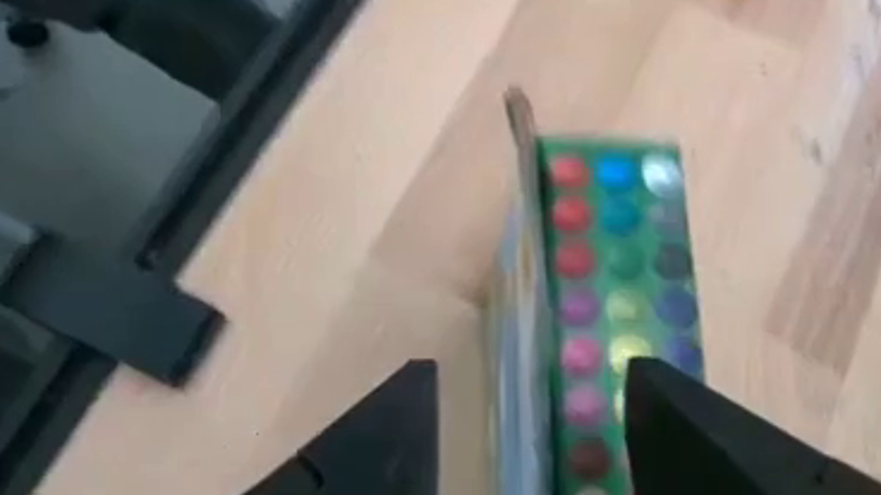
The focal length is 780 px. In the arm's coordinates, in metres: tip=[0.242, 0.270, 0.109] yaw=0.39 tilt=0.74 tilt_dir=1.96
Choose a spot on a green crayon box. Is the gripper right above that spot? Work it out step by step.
Green crayon box: pixel (606, 374)
Where the gripper would land: (520, 409)
Error right in the picture: about 0.014 m
Error up in the picture: about 0.006 m
Picture right, in the arm's axes = (cos(yaw), sin(yaw)) = (cos(0.39), sin(0.39)) = (0.925, 0.380)
Picture up, in the arm's axes = (-sin(yaw), cos(yaw)) = (-0.380, 0.925)
Move = error right * picture right + error up * picture up = 0.014 * (0.925, 0.380) + 0.006 * (-0.380, 0.925) = (0.011, 0.011) m
Target = tip + move = (0.242, 0.270) + (0.011, 0.011) = (0.253, 0.281) m
Length of the move = sqrt(0.011^2 + 0.011^2) = 0.016 m
Lined up (within 0.02 m)? 0.016 < 0.02, so yes
